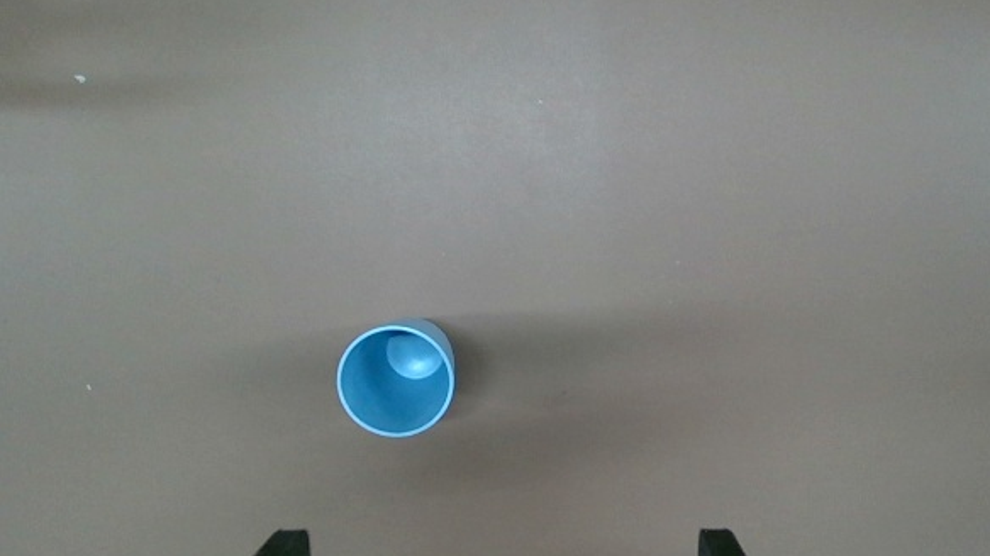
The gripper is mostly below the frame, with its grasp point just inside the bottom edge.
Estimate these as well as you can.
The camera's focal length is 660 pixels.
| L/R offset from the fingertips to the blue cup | left: 11 centimeters |
